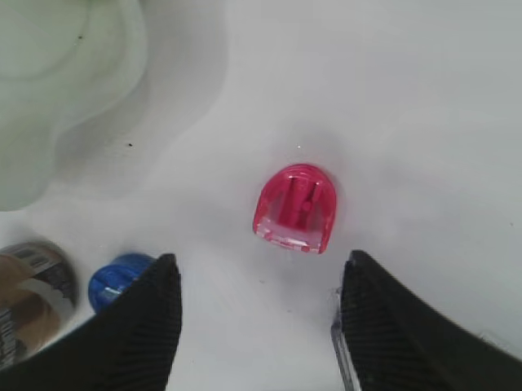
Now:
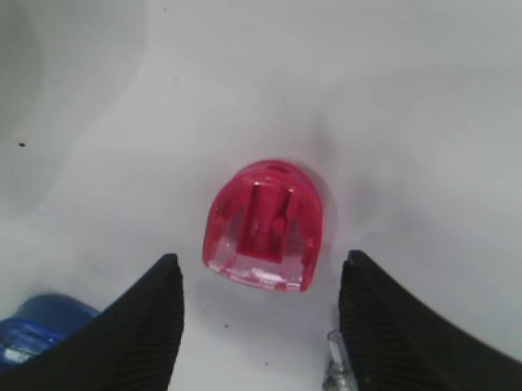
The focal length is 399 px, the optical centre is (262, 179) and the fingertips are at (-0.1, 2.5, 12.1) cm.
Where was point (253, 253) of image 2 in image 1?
[288, 225]
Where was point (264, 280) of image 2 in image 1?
[294, 244]
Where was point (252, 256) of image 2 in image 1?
[287, 226]
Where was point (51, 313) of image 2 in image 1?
[138, 263]
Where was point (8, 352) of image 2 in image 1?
[106, 289]
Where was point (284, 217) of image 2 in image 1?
[310, 201]
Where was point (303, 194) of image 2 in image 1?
[325, 185]
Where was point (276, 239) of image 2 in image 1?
[304, 215]
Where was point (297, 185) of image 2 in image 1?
[321, 179]
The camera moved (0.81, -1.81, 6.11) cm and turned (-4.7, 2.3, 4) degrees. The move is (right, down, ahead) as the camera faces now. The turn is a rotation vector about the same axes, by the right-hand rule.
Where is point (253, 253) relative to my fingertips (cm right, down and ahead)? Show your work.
Same point in image 1: (288, 225)
Lens distortion: small
Corrected for the turn = (288, 225) rotated by (4.7, -2.3, -4) degrees = (274, 191)
Disparity in y = 191 − 253 = -62 px
Pixels from centre = 191 − 179 = 12 px
Depth = (focal length × move down − pixels from centre × move ahead) ÷ disparity = (399 × (-1.81) − 12 × 6.11) ÷ (-62) = (-722.19 − 73.32) ÷ (-62) = -795.51 ÷ (-62) = 12.8 cm
Right of the camera = (x − centre x) × depth ÷ focal length = (253 − 262) × 12.8 ÷ 399 = -0.3 cm
Down from the camera = (y − centre y) × depth ÷ focal length = (253 − 179) × 12.8 ÷ 399 = 2.4 cm
Offset = (right, down, depth) − fingertips = (-0.3, 2.4, 12.8) − (-0.1, 2.5, 12.1) = (-0.2, -0.1, 0.7) cm
Between the fingers? maybe
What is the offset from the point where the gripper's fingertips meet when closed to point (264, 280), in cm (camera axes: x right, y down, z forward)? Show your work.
Same point in image 1: (294, 244)
Lens distortion: small
Corrected for the turn = (294, 244) rotated by (4.7, -2.3, -4) degrees = (281, 209)
Disparity in y = 209 − 280 = -71 px
Pixels from centre = 209 − 179 = 30 px
Depth = (focal length × move down − pixels from centre × move ahead) ÷ disparity = (399 × (-1.81) − 30 × 6.11) ÷ (-71) = (-722.19 − 183.3) ÷ (-71) = -905.49 ÷ (-71) = 12.8 cm
Right of the camera = (x − centre x) × depth ÷ focal length = (264 − 262) × 12.8 ÷ 399 = 0.1 cm
Down from the camera = (y − centre y) × depth ÷ focal length = (280 − 179) × 12.8 ÷ 399 = 3.2 cm
Offset = (right, down, depth) − fingertips = (0.1, 3.2, 12.8) − (-0.1, 2.5, 12.1) = (0.2, 0.7, 0.7) cm
Between the fingers? yes
